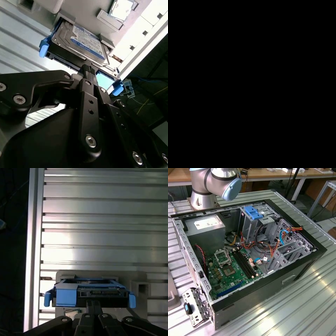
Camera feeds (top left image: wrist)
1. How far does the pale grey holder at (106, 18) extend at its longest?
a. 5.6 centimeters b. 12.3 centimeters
a. 5.6 centimeters
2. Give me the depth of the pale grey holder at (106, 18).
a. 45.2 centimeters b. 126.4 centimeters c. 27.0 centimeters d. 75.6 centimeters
c. 27.0 centimeters
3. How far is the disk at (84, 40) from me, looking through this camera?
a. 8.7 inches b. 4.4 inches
a. 8.7 inches
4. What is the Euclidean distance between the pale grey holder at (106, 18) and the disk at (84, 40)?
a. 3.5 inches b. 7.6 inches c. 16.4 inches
a. 3.5 inches
